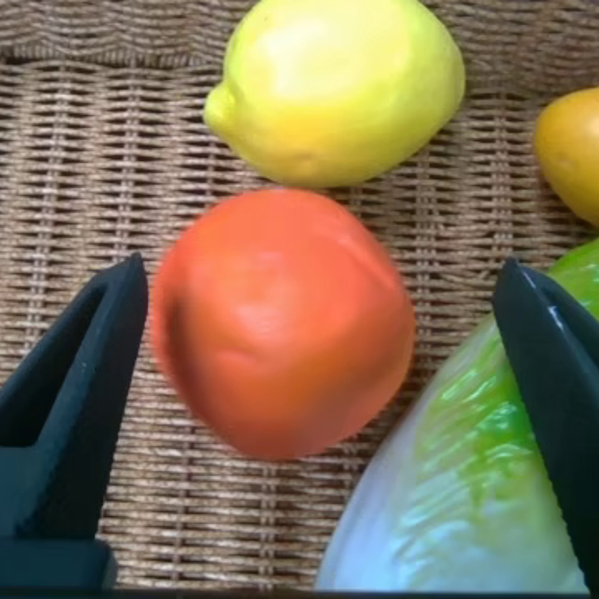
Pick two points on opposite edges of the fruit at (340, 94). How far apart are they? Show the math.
True span ~ 8.3 cm
Edges: (210, 94), (461, 94)
Span in pixels = 461 - 210 = 251 px
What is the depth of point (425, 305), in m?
0.206
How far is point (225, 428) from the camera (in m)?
0.137
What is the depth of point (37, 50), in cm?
22.0
